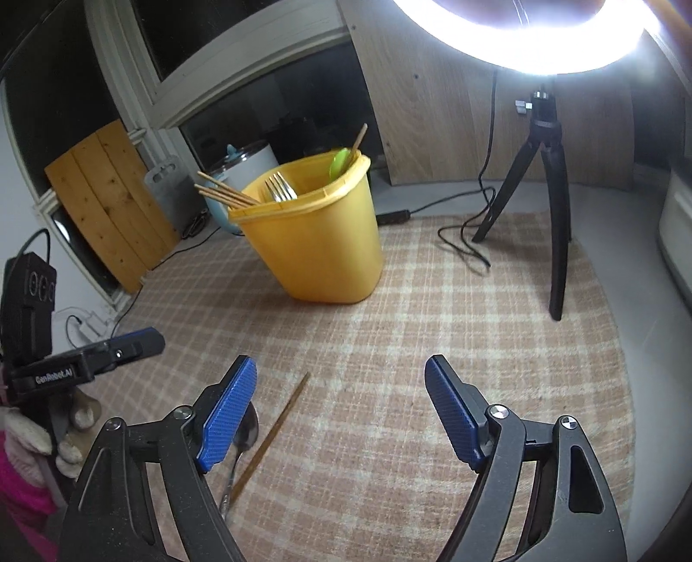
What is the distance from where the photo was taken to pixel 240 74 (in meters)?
0.420

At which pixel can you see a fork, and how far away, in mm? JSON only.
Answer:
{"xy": [280, 190], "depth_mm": 294}

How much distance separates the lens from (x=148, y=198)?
0.572 meters

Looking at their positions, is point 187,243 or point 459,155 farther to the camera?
point 187,243

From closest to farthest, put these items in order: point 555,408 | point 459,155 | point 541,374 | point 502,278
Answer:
point 555,408 < point 541,374 < point 502,278 < point 459,155

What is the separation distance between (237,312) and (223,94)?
0.561 metres

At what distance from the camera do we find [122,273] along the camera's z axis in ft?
1.683

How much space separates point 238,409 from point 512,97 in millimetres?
523

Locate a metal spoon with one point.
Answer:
[242, 436]

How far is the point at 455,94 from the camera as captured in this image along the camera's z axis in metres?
0.325

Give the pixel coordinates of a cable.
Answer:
[467,245]

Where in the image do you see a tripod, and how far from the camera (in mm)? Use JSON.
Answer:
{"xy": [559, 208], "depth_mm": 163}

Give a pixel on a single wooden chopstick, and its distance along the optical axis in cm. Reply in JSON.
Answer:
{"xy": [277, 425], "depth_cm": 21.9}

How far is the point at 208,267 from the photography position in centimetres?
47.9

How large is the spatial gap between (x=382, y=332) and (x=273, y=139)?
0.585 meters

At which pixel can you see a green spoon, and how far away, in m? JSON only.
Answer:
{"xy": [339, 161], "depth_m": 0.257}

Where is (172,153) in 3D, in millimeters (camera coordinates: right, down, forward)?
(-512, -410, 617)

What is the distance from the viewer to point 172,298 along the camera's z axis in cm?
44.9

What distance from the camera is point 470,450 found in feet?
0.202

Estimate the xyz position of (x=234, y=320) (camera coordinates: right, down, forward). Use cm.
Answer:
(-14.5, 4.5, 34.1)

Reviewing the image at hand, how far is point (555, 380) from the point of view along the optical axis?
161mm

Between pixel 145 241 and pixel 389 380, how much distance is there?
707 mm

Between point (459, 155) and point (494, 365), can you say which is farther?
point (459, 155)
